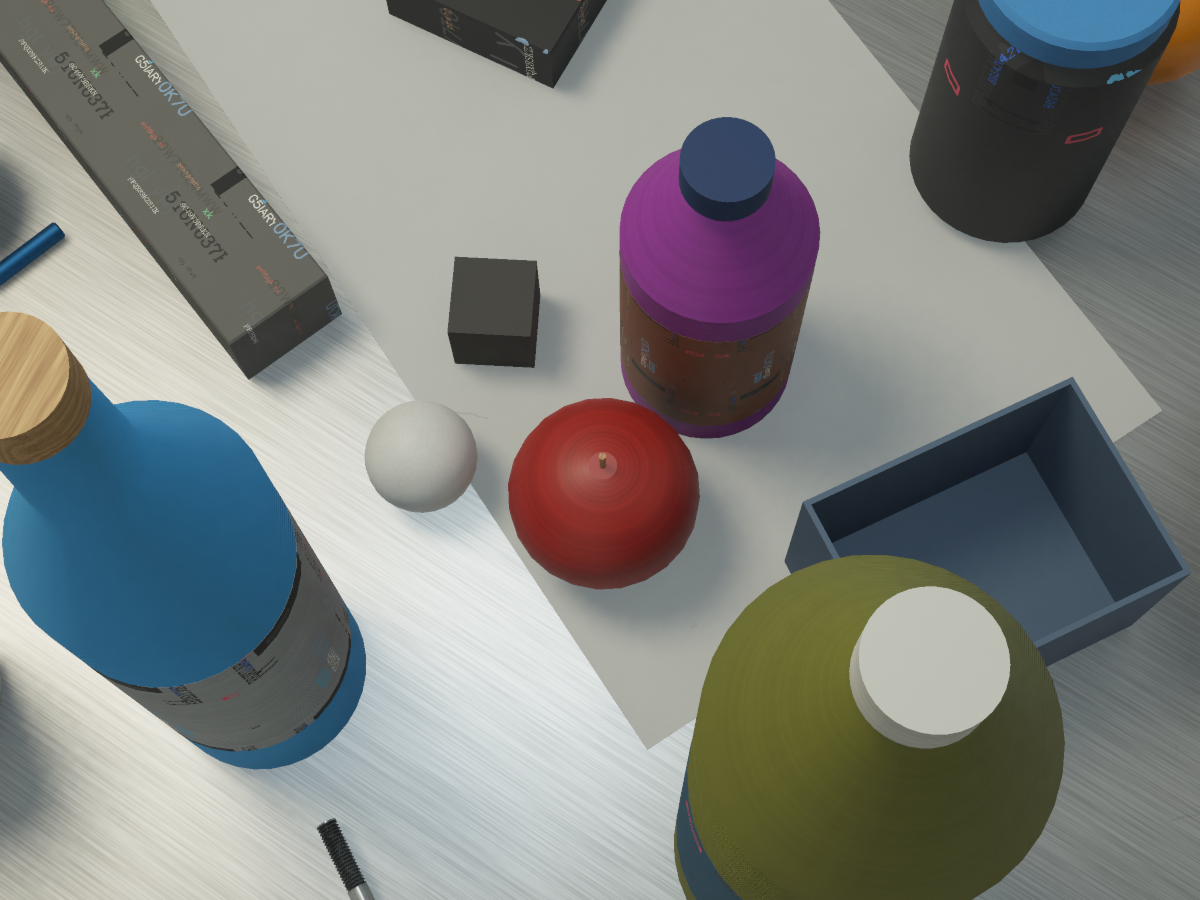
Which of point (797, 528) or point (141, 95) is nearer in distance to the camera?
point (797, 528)

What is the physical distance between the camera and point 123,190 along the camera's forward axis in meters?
0.69

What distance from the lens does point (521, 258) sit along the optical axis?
724 millimetres

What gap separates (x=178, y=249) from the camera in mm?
686

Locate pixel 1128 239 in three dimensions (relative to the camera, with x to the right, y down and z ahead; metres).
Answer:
(0.216, -0.086, 0.723)

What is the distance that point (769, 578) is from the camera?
2.224 feet

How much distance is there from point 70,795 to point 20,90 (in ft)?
0.99

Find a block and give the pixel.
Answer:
(494, 312)

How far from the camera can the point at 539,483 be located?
0.63 m

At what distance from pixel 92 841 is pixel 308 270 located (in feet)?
0.75

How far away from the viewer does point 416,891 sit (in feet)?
2.10

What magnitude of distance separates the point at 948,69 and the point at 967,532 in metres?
0.17

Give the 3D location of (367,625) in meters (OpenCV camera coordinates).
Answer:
(-0.089, 0.067, 0.674)

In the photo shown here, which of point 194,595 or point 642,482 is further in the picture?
point 642,482

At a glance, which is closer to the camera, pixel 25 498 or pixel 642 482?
pixel 25 498

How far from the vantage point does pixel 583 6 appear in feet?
2.41

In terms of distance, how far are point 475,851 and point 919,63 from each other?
375mm

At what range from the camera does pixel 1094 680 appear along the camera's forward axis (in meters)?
0.66
